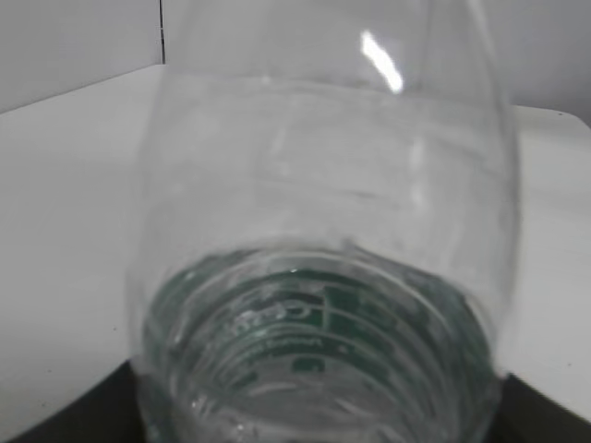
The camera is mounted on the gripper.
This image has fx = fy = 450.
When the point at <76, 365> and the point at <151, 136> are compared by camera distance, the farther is the point at <151, 136>.
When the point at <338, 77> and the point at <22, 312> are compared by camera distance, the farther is the point at <338, 77>.
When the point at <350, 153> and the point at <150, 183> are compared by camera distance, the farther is the point at <350, 153>.
